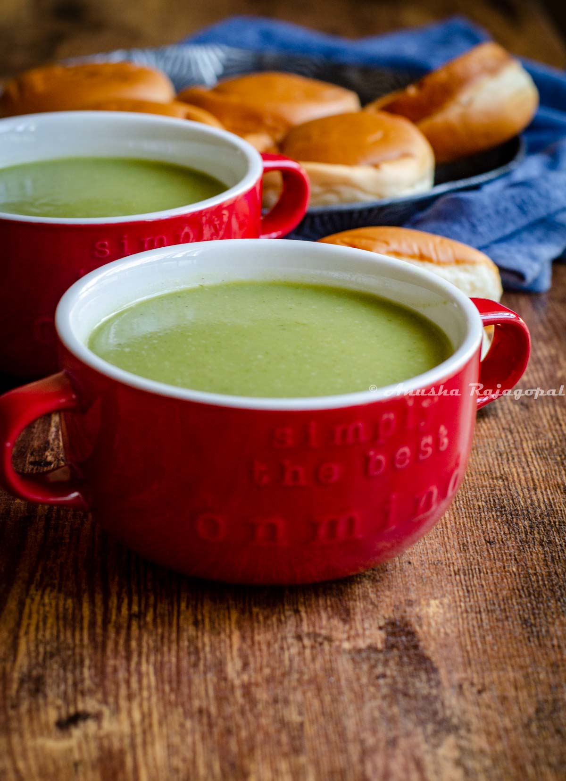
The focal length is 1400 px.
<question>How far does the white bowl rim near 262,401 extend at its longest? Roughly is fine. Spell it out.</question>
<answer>eleven centimetres</answer>
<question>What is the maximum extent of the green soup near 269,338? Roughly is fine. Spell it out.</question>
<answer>ten centimetres</answer>
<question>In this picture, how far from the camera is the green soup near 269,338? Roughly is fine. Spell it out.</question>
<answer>forty centimetres</answer>
